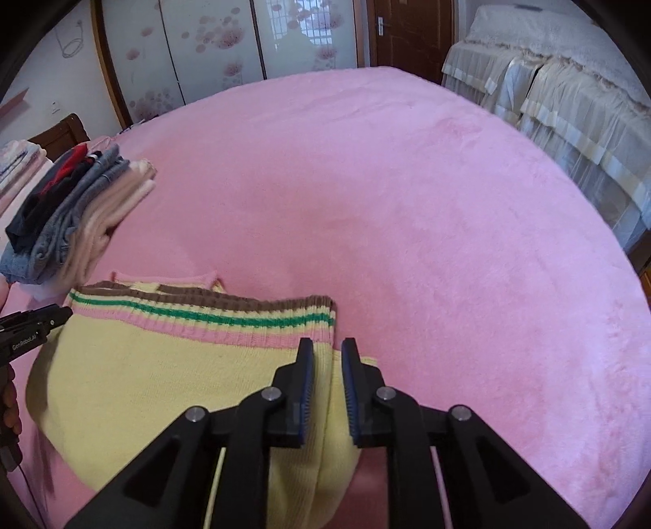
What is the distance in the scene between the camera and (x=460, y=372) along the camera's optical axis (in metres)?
0.125

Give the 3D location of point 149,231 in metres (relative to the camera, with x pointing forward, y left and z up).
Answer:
(0.250, 0.223, 0.061)

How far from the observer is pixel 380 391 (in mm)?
79

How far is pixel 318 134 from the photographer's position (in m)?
0.332

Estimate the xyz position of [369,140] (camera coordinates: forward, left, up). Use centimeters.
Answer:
(30.2, -5.9, 19.2)

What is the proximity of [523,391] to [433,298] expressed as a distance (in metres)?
0.092

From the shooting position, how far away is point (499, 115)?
0.738m

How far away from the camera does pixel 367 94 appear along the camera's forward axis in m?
0.487

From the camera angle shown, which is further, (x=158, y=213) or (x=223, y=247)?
(x=158, y=213)

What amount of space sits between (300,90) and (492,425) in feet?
2.773

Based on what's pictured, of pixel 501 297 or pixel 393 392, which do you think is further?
pixel 501 297

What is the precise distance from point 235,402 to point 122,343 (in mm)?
109

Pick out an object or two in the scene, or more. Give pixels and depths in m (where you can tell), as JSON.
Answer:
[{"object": "cream valance", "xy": [570, 122]}, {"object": "pink bedspread", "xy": [407, 204], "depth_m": 0.213}]

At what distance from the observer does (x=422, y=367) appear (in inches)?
5.18

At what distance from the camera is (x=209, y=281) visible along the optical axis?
0.182m

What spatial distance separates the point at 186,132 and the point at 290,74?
4.593 ft

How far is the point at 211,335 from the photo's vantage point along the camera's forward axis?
147mm

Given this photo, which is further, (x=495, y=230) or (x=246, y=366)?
(x=495, y=230)
